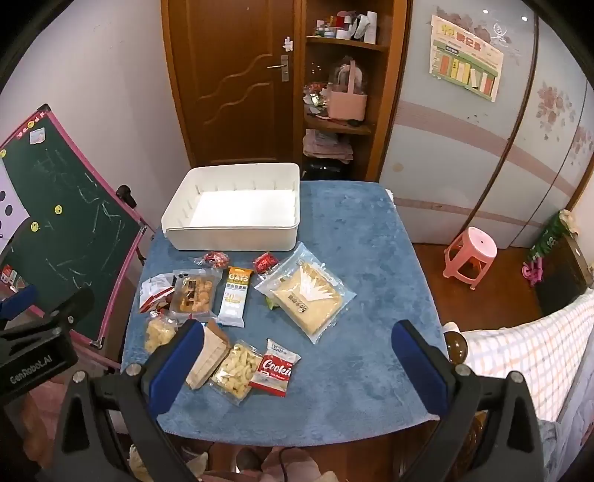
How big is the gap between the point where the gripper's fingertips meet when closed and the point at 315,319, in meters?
0.270

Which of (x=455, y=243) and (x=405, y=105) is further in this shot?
(x=455, y=243)

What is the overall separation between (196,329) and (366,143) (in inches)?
43.06

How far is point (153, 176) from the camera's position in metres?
1.163

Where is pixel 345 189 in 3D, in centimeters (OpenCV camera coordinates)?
(14.2, -19.5, 64.6)

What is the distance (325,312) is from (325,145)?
3.625 feet

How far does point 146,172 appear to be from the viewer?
3.548 ft

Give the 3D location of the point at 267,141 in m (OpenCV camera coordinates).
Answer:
(-0.218, -0.841, 1.523)

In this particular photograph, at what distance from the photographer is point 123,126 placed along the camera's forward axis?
0.778 metres

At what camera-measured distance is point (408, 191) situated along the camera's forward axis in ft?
3.545

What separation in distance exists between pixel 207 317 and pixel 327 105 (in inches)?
44.62

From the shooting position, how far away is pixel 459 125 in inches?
28.27

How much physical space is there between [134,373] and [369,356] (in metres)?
0.386

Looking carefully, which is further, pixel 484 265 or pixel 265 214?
pixel 484 265

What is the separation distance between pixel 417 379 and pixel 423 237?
4.997 feet

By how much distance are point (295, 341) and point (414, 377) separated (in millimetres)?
325

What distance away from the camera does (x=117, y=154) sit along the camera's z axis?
801mm

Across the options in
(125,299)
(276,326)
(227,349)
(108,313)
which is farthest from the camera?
(125,299)

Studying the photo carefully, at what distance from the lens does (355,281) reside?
46.2 centimetres

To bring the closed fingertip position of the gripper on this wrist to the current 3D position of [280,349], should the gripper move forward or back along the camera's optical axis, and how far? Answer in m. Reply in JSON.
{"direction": "forward", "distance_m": 0.215}

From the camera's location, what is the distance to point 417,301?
43.0 cm

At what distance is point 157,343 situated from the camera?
332mm

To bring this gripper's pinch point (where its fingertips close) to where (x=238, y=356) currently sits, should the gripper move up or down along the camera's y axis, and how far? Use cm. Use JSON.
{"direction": "down", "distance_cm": 13.0}

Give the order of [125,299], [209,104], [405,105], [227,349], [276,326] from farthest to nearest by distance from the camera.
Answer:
[209,104]
[125,299]
[405,105]
[276,326]
[227,349]

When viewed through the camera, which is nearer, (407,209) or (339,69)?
(339,69)

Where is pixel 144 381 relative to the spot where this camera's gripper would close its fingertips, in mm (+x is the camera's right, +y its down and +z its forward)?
(-57, 9, -70)

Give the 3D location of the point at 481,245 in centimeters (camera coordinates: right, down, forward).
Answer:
(109.6, -5.6, 102.3)
